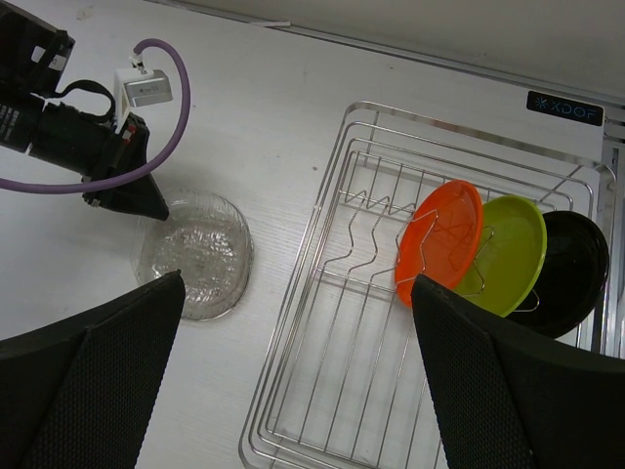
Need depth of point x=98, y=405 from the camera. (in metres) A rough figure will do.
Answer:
0.09 metres
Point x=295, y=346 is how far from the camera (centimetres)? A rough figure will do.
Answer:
47 centimetres
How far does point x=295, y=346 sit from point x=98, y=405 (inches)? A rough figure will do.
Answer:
16 inches
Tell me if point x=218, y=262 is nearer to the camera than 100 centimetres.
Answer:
Yes
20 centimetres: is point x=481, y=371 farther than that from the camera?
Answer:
No
